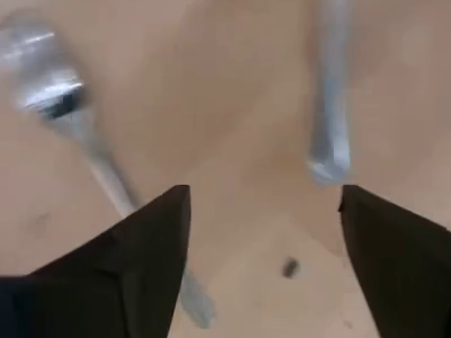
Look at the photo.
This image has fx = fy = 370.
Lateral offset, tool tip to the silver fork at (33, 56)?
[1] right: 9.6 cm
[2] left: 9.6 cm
2
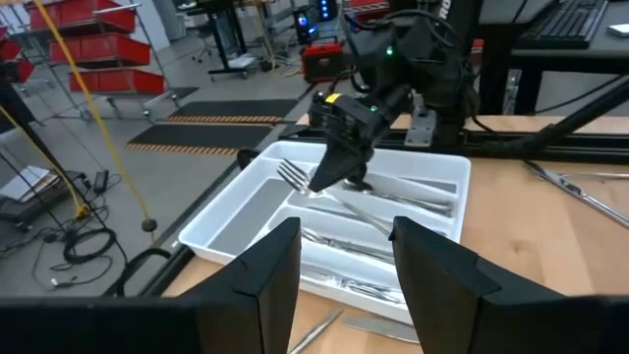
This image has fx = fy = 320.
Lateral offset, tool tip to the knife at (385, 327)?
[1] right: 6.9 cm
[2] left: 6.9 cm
1
